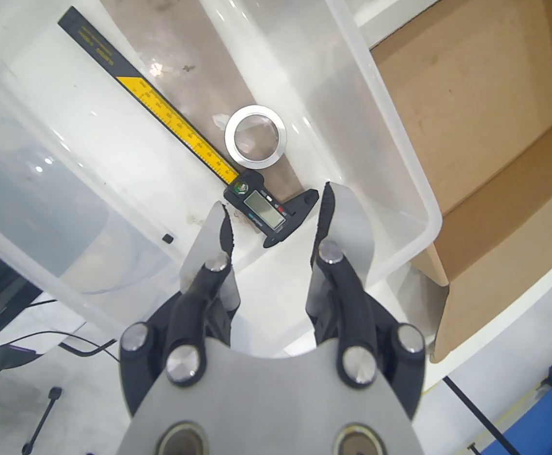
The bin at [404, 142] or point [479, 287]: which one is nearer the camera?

The bin at [404, 142]

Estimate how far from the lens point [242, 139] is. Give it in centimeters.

18.8 centimeters

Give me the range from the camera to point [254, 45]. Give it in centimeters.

16.3 centimeters

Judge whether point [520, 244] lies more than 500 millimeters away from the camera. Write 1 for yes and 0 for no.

0

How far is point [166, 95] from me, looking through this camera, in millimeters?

164 millimeters

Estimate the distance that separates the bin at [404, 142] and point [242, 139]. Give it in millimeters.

122 millimeters

